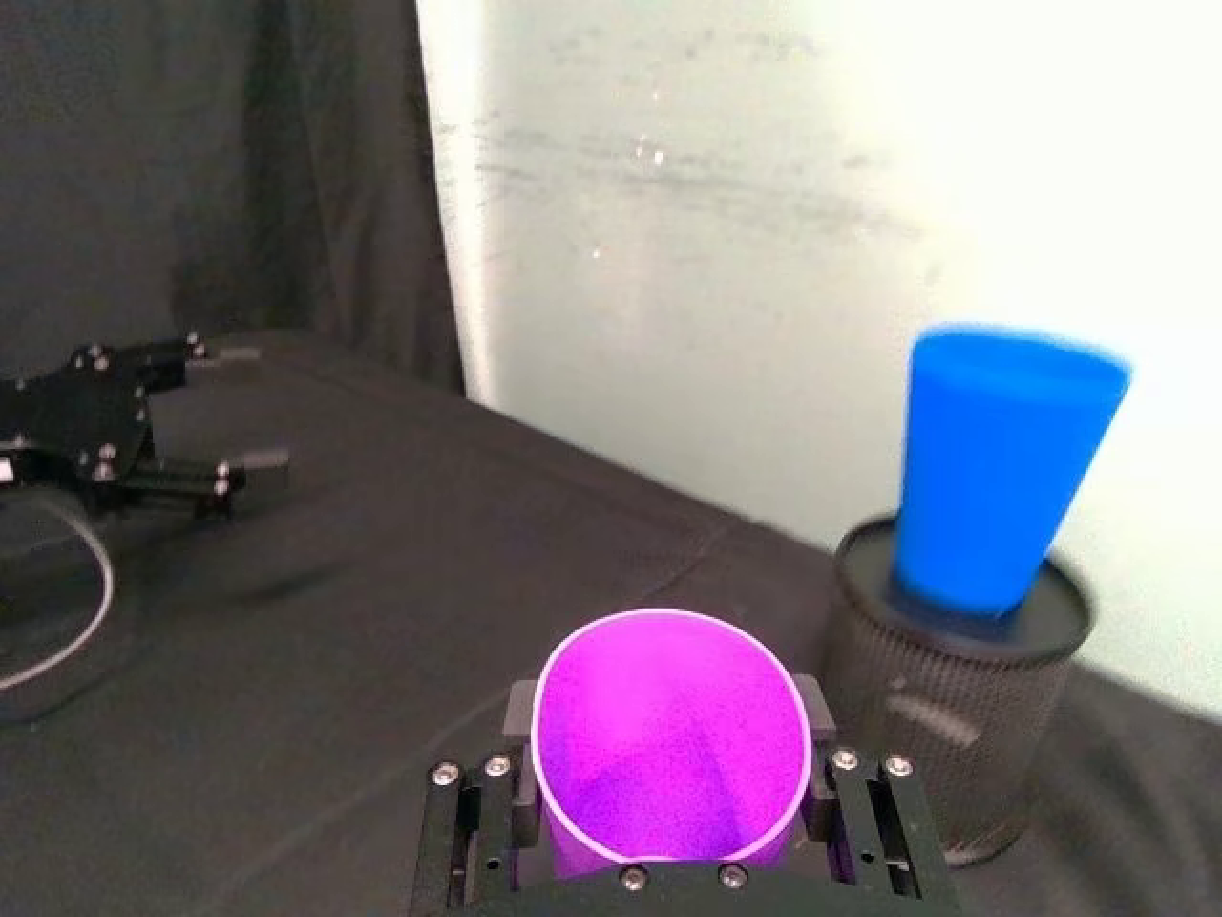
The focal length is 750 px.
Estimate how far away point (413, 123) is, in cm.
85.0
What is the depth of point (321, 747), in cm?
30.8
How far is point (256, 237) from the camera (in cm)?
80.4
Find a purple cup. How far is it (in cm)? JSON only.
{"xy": [669, 730], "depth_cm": 16.9}
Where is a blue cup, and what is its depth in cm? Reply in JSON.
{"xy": [1012, 409], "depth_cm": 21.0}
